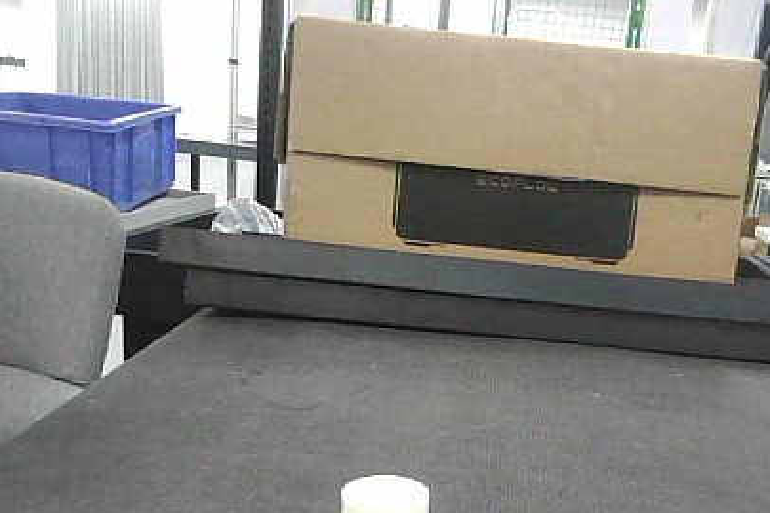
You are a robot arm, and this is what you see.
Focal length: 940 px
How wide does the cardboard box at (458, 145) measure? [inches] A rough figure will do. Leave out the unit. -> 8
